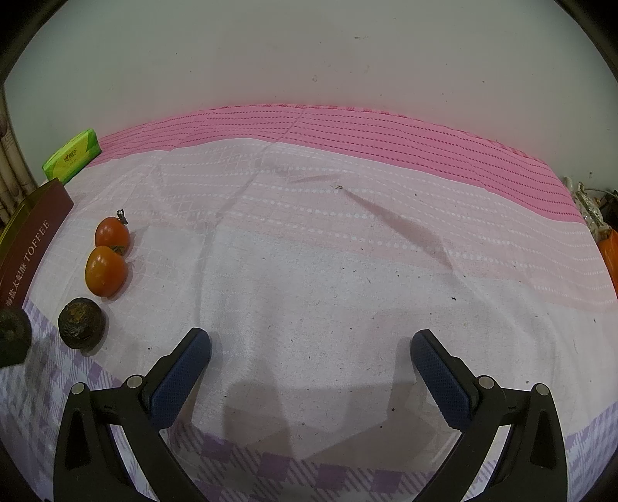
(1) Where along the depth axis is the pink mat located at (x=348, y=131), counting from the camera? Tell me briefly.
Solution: About 25.0 cm from the camera.
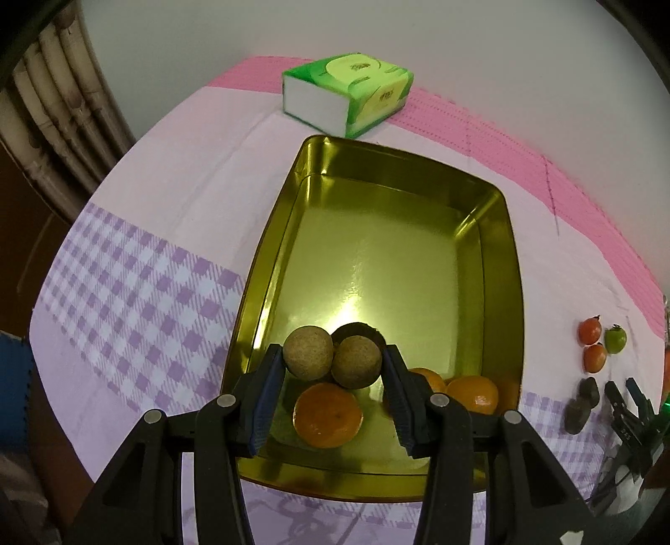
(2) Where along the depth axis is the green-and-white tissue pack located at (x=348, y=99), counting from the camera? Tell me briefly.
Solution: About 19.5 cm from the camera.
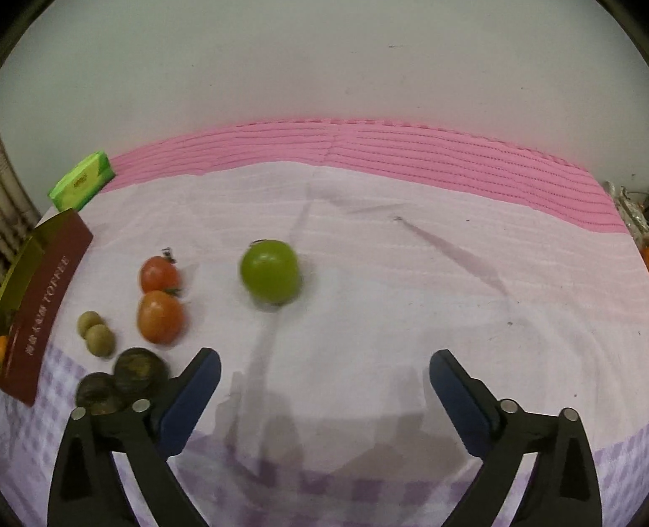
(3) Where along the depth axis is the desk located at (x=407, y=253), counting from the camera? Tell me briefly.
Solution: About 17.1 cm from the camera.
